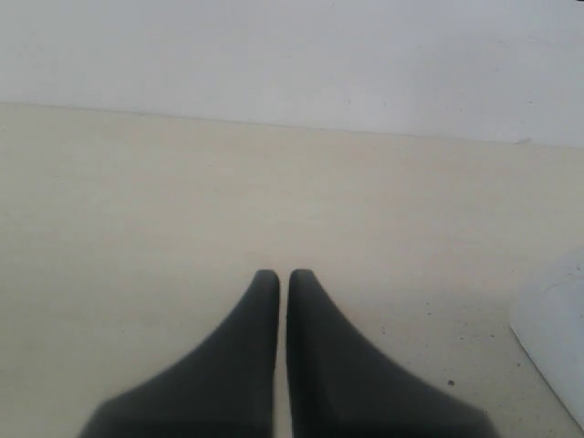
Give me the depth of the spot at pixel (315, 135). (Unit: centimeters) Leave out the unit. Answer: 67.9
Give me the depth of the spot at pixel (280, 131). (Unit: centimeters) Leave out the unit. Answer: 67.9
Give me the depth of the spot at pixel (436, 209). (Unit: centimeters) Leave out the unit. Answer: 52.7
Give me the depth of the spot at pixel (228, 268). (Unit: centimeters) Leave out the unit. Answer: 41.6
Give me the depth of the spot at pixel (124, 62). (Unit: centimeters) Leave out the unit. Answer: 64.8
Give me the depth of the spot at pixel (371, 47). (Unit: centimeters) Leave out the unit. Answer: 63.1
